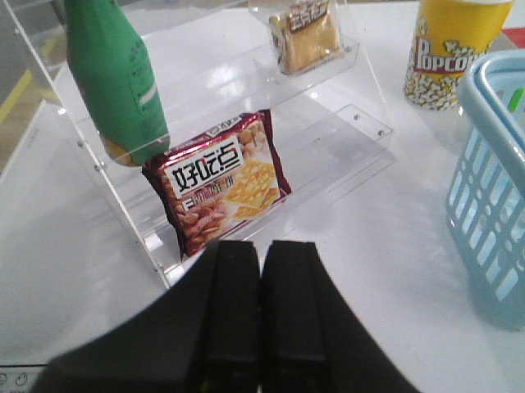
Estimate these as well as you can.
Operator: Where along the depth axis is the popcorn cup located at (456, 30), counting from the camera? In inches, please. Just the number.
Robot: 19.8
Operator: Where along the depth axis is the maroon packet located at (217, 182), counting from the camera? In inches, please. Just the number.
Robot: 16.1
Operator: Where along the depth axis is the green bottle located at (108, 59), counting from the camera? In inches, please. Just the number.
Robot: 12.7
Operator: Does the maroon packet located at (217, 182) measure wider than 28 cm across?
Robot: Nope.
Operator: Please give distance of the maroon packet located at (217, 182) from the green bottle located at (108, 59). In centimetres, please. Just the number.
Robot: 15.2
